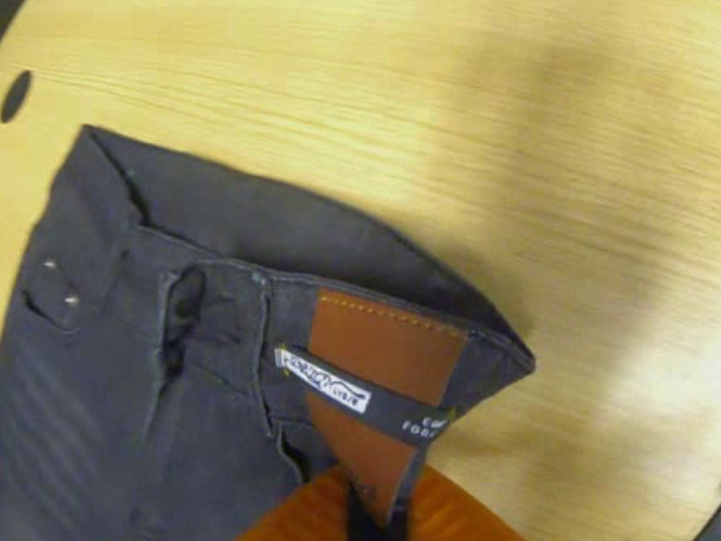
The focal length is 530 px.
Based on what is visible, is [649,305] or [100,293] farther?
[100,293]

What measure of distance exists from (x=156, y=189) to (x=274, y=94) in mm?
82

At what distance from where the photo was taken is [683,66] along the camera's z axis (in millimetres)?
157

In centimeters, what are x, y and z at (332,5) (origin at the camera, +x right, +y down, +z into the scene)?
(-1.5, -15.1, 22.8)

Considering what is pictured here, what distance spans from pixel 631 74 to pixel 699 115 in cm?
3.2

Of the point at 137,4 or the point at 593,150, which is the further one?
the point at 137,4

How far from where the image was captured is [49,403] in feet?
0.86

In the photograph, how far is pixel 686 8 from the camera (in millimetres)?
158

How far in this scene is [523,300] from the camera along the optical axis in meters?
0.17

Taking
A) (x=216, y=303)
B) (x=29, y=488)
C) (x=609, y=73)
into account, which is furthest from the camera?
(x=29, y=488)

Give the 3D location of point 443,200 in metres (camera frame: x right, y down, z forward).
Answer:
(0.031, -0.030, 0.191)

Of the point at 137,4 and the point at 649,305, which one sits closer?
the point at 649,305

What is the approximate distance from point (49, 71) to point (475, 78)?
1.172 feet

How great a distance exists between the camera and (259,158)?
0.23 m

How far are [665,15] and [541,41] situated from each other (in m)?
0.06

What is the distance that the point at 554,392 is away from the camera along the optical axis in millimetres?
165

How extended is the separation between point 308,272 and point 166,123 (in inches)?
5.56

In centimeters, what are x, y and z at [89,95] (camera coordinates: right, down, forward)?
(-19.0, -13.6, 30.5)

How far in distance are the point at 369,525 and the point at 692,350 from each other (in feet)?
0.40

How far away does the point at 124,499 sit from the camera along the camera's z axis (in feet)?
0.75

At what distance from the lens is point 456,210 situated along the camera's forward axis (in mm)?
189

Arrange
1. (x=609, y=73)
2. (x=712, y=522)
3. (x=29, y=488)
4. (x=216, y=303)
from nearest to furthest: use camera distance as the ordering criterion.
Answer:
(x=712, y=522), (x=609, y=73), (x=216, y=303), (x=29, y=488)

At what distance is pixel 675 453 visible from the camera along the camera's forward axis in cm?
14.3
